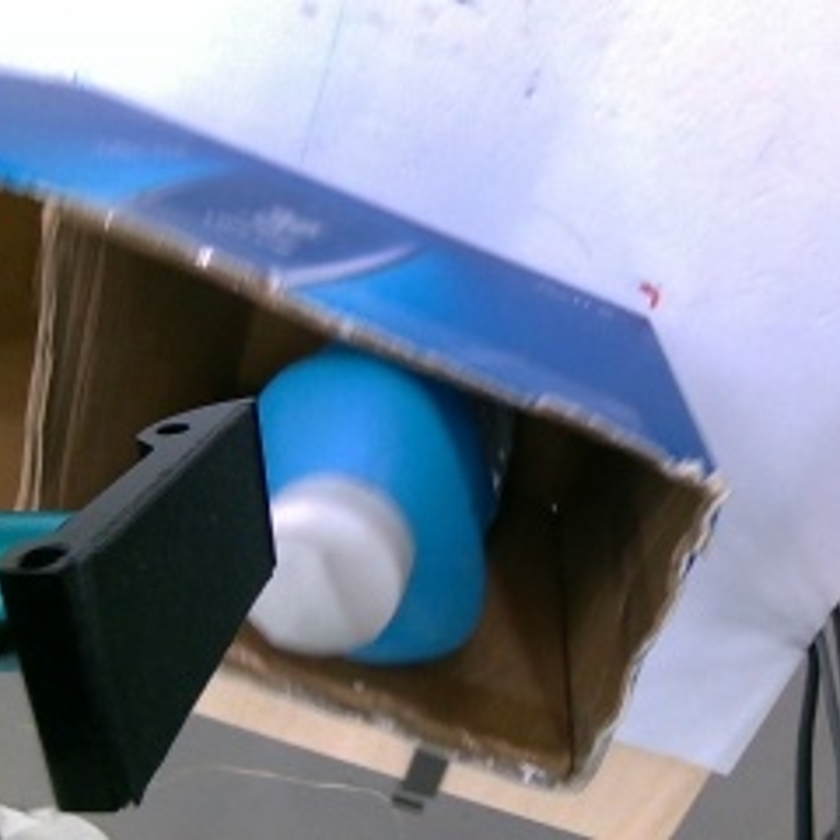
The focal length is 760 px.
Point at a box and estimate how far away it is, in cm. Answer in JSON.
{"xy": [22, 218], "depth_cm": 30.0}
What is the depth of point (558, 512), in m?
0.337
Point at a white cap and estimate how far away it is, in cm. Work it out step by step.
Position in the image: (327, 603)
Endpoints: (319, 652), (351, 480)
Apparent size = √((351 − 319)² + (652 − 480)²) = 175 px
Actual size ≈ 3.5 cm
Distance from the camera = focal length × actual size ÷ apparent size = 760 × 3.5 ÷ 175 = 15.2 cm
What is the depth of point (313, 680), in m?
0.199
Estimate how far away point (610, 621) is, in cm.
21.4
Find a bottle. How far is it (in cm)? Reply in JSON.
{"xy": [379, 460], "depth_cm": 16.1}
